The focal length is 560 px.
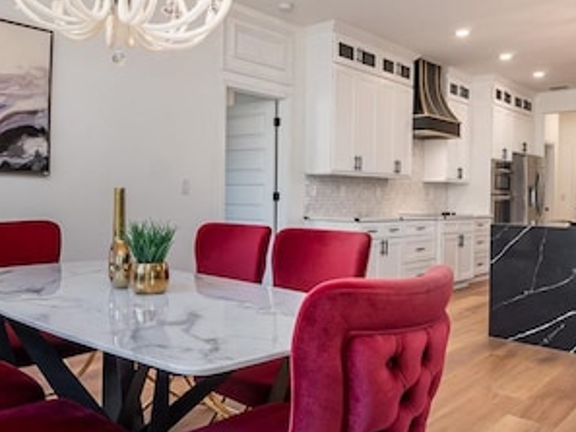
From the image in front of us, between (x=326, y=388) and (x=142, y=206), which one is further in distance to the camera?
(x=142, y=206)

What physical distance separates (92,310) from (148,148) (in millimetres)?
2570

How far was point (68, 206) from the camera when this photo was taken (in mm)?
3546

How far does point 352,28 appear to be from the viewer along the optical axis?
5368mm

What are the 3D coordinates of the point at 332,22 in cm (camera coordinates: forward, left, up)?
(514, -40, 180)

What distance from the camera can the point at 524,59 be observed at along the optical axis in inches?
258

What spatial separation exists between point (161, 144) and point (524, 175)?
5641 millimetres

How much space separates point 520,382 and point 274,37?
345 centimetres

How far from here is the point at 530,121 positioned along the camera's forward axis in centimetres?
847

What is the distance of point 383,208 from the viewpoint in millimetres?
6576

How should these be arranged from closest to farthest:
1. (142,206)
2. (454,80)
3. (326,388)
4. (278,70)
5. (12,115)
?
1. (326,388)
2. (12,115)
3. (142,206)
4. (278,70)
5. (454,80)

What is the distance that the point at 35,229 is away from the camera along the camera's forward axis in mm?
2794

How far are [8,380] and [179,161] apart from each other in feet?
8.50

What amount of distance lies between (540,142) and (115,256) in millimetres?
7979

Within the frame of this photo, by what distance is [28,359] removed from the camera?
227 cm

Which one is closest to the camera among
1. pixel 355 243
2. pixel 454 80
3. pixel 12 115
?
pixel 355 243

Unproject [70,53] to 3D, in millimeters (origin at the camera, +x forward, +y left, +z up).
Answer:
(3508, 1422, 1063)

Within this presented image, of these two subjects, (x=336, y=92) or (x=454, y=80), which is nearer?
(x=336, y=92)

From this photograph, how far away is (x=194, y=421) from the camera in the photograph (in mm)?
2650

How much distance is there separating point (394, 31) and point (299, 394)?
201 inches

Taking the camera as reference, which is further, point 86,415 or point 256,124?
point 256,124

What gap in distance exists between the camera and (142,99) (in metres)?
3.95

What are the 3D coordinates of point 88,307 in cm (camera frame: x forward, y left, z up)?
(164, 60, -27)
